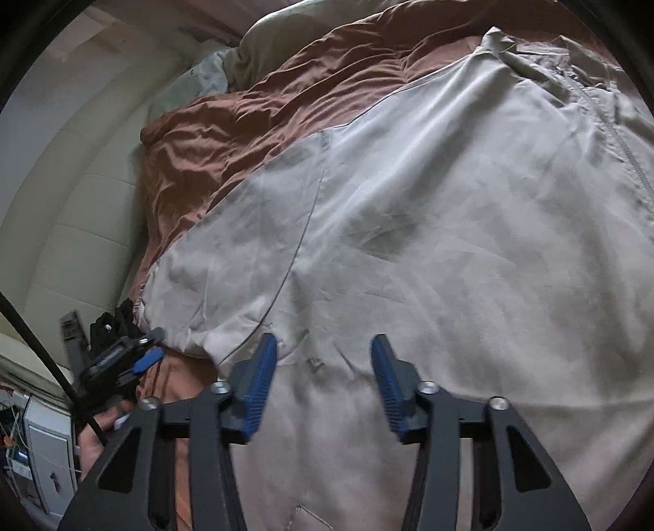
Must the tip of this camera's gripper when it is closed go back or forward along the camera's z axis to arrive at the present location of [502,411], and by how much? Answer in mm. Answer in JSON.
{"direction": "back", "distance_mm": 72}

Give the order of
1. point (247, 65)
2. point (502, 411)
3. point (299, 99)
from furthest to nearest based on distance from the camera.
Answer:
point (247, 65) > point (299, 99) > point (502, 411)

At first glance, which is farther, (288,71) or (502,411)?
(288,71)

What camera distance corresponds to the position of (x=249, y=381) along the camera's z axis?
3.35 inches

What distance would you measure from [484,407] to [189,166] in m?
0.583

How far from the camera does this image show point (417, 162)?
16.6cm

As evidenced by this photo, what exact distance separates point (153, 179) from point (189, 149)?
148mm

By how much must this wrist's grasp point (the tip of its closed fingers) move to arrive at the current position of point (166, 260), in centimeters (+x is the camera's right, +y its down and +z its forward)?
(-30.1, -6.6, 28.4)

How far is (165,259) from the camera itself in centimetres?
41.8

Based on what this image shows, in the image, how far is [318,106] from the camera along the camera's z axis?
31.1 centimetres

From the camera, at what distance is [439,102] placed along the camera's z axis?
0.583 ft

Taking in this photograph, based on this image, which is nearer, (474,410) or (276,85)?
(474,410)

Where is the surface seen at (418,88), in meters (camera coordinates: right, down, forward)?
(0.105, -0.208, 0.209)

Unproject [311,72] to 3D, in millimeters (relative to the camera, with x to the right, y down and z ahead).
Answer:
(-23, -367, 345)

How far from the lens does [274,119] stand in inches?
14.20

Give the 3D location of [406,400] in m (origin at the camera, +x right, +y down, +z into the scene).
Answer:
(0.026, 0.040, 0.071)

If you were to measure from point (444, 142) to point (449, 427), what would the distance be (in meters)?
0.189

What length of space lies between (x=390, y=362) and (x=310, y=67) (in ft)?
1.621

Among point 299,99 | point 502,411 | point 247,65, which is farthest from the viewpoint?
point 247,65

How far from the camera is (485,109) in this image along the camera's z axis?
14.9 centimetres

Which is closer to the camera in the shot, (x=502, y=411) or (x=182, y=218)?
(x=502, y=411)

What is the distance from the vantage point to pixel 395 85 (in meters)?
0.240

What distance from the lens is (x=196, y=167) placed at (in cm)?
43.8

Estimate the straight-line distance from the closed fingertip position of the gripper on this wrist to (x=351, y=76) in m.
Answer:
0.376

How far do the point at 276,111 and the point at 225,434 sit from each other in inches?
17.93

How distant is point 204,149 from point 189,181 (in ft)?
0.241

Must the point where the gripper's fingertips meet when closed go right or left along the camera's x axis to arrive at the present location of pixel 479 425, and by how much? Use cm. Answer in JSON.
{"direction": "right", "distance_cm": 4.9}
